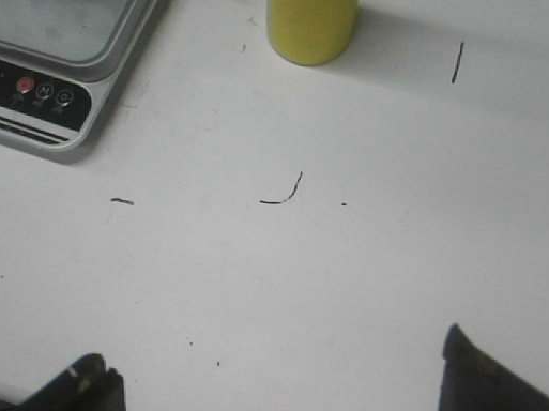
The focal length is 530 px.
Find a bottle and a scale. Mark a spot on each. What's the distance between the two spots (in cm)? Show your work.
Bottle: pixel (308, 31), depth ≈ 36.4 cm
Scale: pixel (26, 72), depth ≈ 36.0 cm
Gap in the image plane ≈ 19.4 cm
Depth gap = 36.4 − 36.0 = 0.4 cm
Straight-line distance = √(gap in the image plane² + depth gap²) = √(19.4² + 0.4²) = 19.4 cm
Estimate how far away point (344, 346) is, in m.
0.319
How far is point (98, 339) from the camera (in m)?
0.320
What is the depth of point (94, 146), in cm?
36.5
